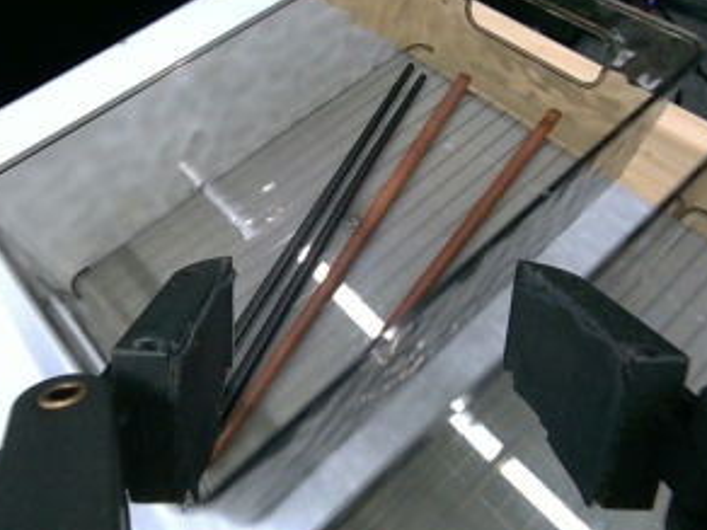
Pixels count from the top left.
Measured from the camera, point (39, 197) is 215 mm away.
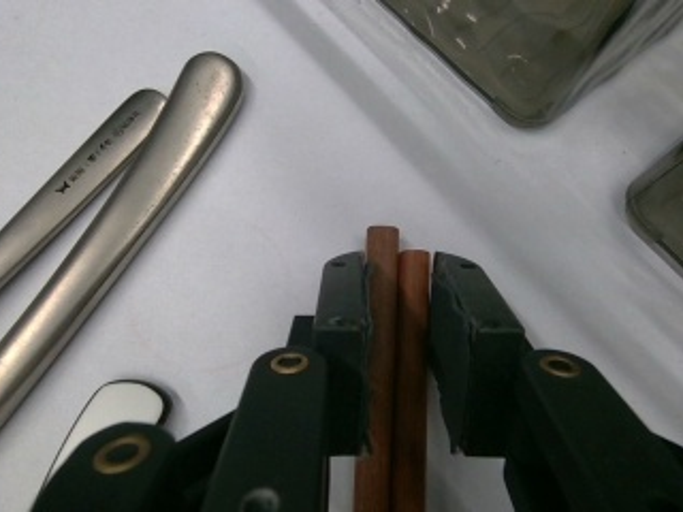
Measured from the camera, point (528, 109) is 122 mm away.
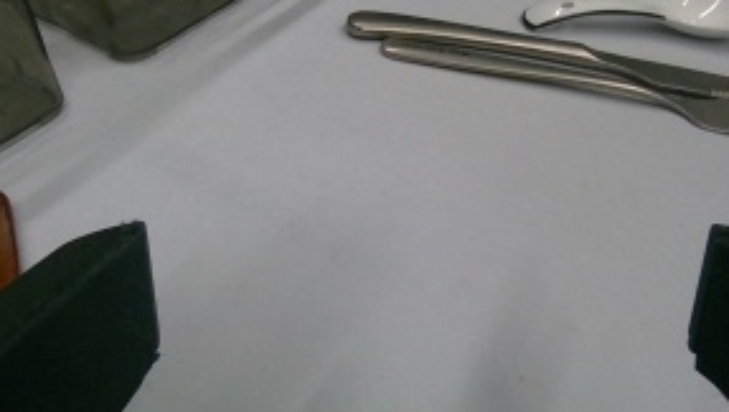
Measured from the camera, point (636, 143) is 220 mm away.
